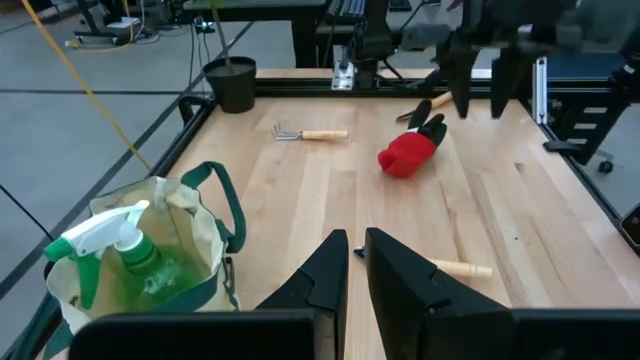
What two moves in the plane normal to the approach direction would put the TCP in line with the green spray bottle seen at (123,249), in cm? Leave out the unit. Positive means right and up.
(-20.8, -11.5)
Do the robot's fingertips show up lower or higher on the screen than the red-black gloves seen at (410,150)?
lower
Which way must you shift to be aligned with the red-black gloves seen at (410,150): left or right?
right
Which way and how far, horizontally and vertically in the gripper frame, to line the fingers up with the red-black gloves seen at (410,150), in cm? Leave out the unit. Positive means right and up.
(13.2, -7.5)
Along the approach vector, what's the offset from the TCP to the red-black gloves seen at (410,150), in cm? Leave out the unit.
42.0
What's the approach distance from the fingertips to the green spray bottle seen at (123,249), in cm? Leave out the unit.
17.9
